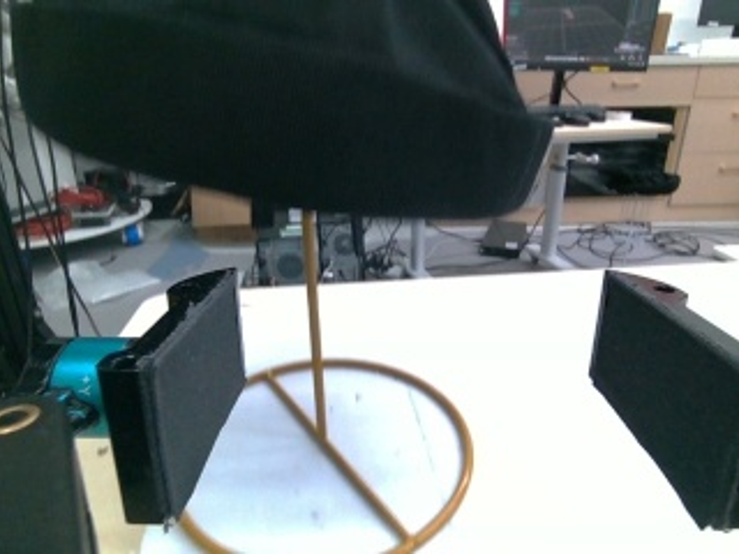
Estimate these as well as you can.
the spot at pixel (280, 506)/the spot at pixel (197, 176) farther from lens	The spot at pixel (280, 506)
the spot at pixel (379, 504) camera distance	23cm
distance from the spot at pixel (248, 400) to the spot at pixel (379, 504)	12cm
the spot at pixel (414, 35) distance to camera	13cm
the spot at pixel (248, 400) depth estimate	31cm
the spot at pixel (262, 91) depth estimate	10cm
